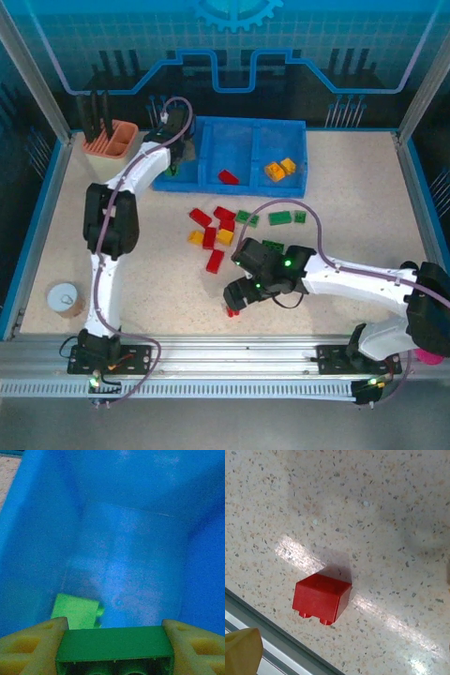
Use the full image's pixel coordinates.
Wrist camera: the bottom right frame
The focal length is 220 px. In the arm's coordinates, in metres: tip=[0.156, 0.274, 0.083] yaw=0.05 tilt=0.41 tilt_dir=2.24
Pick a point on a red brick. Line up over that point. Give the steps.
Red brick: at (321, 597)
Spot straight below the gripper: (379, 592)
Offset right in the picture ≈ -0.033 m
Offset up in the picture ≈ 0.004 m
Picture right, in the arm's axes = (cos(yaw), sin(yaw)) = (cos(0.05), sin(0.05)) = (0.999, 0.050)
Picture up, in the arm's axes = (-sin(yaw), cos(yaw)) = (-0.050, 0.999)
Move = offset right · picture right + offset up · picture up = -0.033 · (0.999, 0.050) + 0.004 · (-0.050, 0.999) = (-0.033, 0.002) m
New position = tip + move = (0.156, 0.274) + (-0.033, 0.002) = (0.123, 0.276) m
Length of the move = √((-0.033)² + 0.002²) = 0.033 m
Lined up before moving (within 0.02 m)? 0.033 ≥ 0.02, so no
